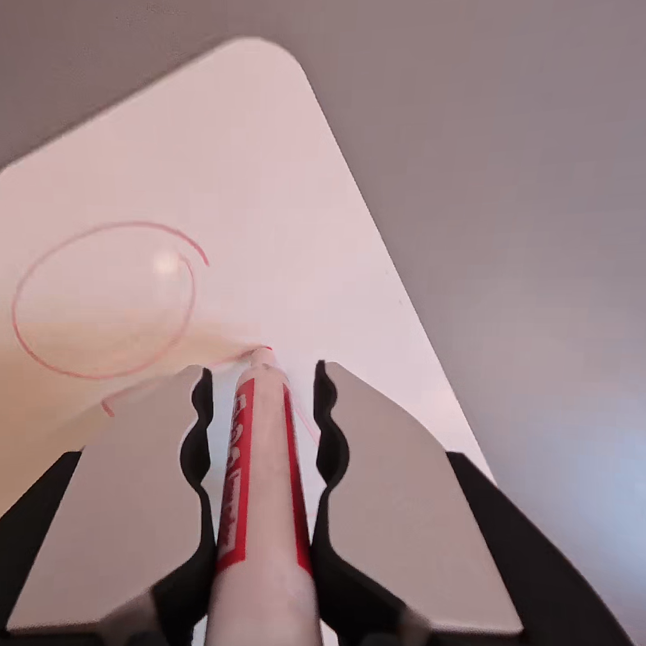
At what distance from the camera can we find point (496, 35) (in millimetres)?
184

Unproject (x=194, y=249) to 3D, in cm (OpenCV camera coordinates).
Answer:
(-4.8, -2.6, 16.7)

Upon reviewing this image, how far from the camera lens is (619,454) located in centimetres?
17.7

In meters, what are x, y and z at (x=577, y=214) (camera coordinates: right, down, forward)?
(0.088, -0.036, 0.182)

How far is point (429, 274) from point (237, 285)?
0.07m

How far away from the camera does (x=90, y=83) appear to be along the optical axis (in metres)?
0.17

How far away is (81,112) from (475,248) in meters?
0.15

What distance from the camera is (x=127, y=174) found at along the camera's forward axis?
16.6 cm

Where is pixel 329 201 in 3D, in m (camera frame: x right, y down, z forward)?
(0.000, -0.042, 0.173)

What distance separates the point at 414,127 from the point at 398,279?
0.05 metres

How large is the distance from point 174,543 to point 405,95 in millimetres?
168

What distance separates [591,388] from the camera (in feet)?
0.58

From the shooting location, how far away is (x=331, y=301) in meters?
0.17

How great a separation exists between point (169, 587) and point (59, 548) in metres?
0.02

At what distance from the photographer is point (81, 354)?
15.9 centimetres

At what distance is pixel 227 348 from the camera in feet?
0.54

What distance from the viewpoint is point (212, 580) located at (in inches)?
2.65
